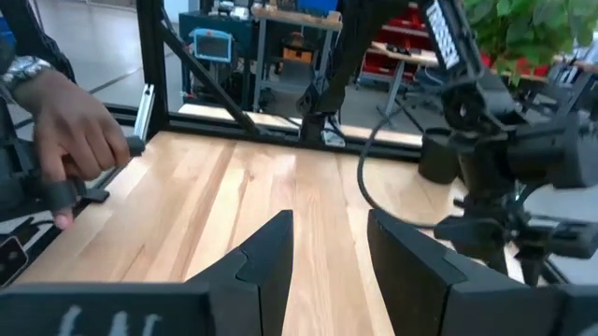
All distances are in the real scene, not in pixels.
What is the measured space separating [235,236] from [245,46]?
236.9 cm

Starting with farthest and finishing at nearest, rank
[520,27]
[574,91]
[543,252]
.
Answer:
[574,91] > [520,27] > [543,252]

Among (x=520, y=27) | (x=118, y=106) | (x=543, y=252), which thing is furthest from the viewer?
(x=118, y=106)

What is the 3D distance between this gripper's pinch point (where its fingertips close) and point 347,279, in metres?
0.333

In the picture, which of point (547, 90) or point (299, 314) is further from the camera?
point (547, 90)

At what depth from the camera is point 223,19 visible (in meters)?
2.386

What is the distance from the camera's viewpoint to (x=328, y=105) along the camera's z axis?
66.5 cm

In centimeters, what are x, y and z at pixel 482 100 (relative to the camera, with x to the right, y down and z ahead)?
(21.2, -8.1, 35.0)

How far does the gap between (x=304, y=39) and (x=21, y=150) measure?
12.075 ft

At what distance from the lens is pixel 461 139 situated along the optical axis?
38.9 cm

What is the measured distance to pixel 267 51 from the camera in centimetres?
283.5

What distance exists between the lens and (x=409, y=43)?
379.8cm

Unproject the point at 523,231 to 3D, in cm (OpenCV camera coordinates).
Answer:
(26.4, 7.2, 35.5)

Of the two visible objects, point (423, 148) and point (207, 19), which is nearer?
point (423, 148)

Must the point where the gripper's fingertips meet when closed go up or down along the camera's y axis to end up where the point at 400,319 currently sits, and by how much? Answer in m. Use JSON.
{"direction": "down", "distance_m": 0.021}

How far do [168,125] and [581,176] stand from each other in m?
0.712

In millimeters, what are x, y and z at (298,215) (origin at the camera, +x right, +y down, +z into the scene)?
(-3, 76, 512)

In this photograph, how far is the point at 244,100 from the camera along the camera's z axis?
2803 millimetres

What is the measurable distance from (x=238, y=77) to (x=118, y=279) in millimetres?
2788

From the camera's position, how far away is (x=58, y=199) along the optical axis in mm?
306

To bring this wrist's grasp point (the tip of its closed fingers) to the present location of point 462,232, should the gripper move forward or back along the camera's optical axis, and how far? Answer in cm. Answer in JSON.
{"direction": "forward", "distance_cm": 24.8}

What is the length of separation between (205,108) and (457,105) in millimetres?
653

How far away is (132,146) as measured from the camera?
373mm

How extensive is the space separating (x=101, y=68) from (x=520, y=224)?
13.263 feet

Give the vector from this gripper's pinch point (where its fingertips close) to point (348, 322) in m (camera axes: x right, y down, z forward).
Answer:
(0.046, 0.161, 0.247)

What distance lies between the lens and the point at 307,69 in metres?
3.487

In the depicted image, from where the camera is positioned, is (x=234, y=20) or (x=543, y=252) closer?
(x=543, y=252)
